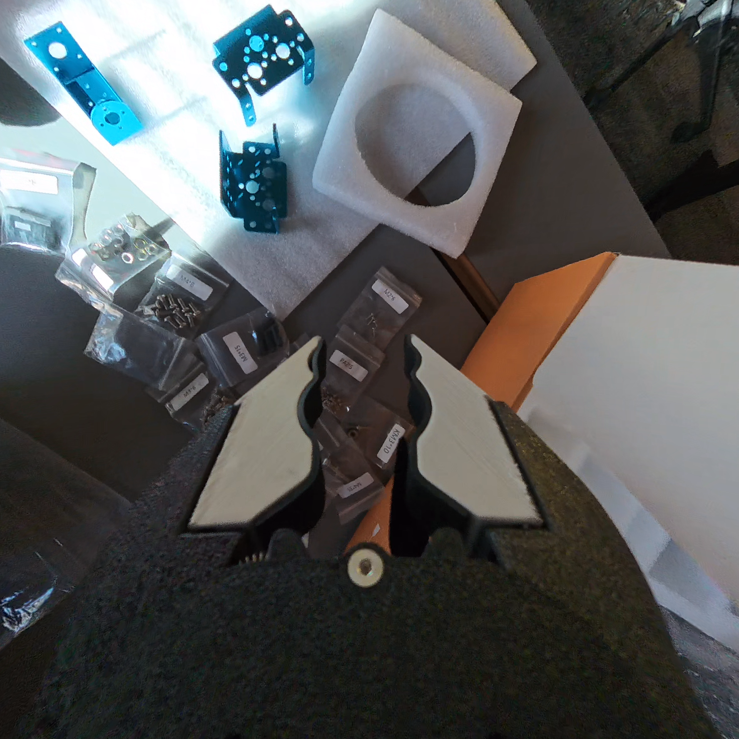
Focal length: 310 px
* **sensor-to-spot at 491,469 distance:** 7 cm
* **depth reading for the spot at 209,132:** 20 cm
* **the spot at 370,232 depth estimate:** 23 cm
* **closest to lens, the spot at 241,489 or the spot at 486,285:** the spot at 241,489
* **the spot at 538,347 compared to the table at 540,224, nearer:** the spot at 538,347
* **the spot at 263,90 range from camera:** 18 cm
